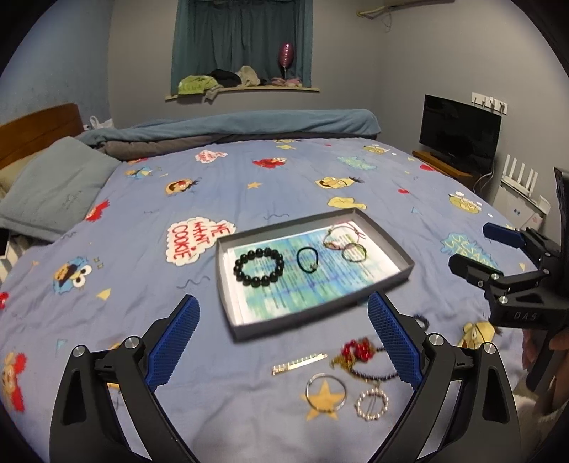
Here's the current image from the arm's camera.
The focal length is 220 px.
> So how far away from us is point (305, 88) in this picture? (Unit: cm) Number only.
197.1
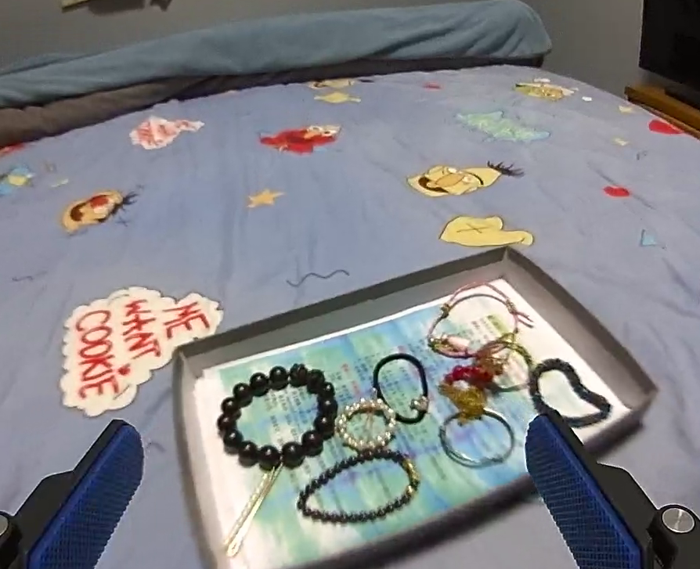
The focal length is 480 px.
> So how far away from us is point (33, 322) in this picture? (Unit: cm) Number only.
40.6
